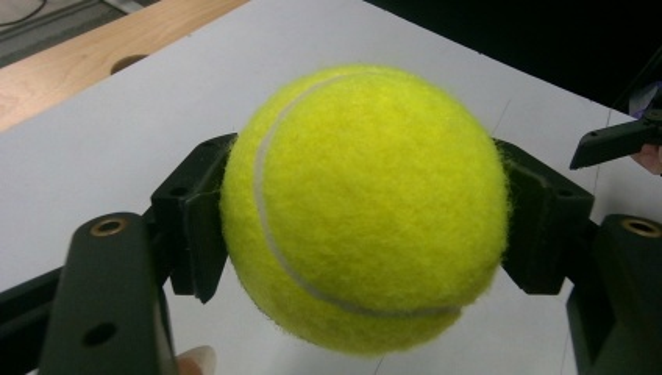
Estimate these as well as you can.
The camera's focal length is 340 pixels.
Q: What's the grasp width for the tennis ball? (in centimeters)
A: 5.0 centimetres
